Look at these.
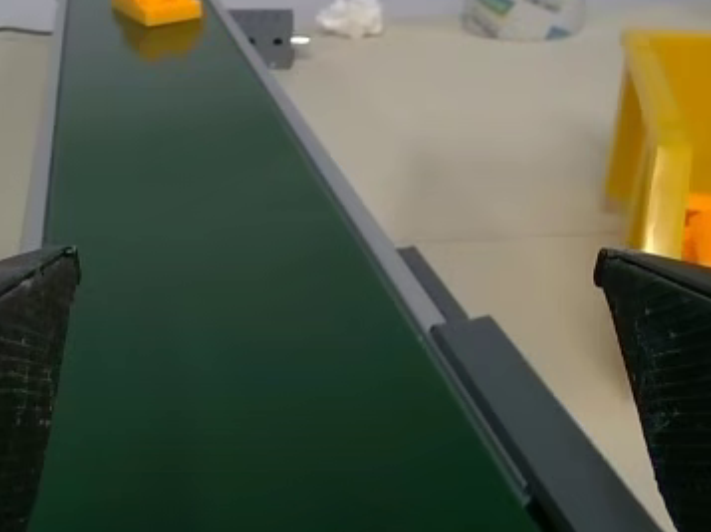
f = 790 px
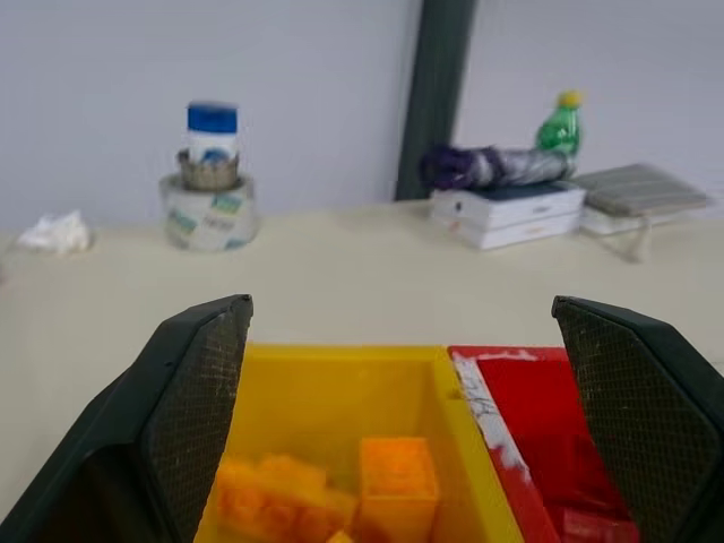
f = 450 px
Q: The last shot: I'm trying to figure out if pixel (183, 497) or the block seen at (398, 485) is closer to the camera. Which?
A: pixel (183, 497)
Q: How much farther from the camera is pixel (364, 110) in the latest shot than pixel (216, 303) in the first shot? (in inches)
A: 24.8
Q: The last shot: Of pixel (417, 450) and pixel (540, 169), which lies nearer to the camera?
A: pixel (417, 450)
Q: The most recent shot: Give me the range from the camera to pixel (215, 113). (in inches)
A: 15.7
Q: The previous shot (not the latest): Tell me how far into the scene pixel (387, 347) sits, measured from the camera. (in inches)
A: 6.7
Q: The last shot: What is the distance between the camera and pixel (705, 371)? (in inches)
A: 2.6
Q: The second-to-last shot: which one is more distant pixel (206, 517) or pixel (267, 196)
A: pixel (267, 196)
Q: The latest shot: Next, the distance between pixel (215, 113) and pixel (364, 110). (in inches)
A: 18.1
